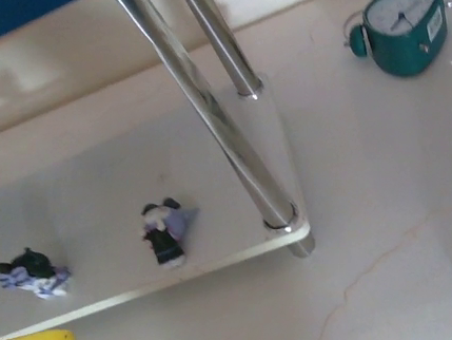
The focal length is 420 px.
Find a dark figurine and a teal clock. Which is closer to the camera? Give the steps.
Dark figurine: pixel (31, 272), depth ≈ 35.5 cm
Teal clock: pixel (400, 31), depth ≈ 40.9 cm
Comparison: 35.5 < 40.9
Closer: dark figurine
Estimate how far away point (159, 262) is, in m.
0.35
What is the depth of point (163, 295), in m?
0.43
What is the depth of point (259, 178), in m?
0.29
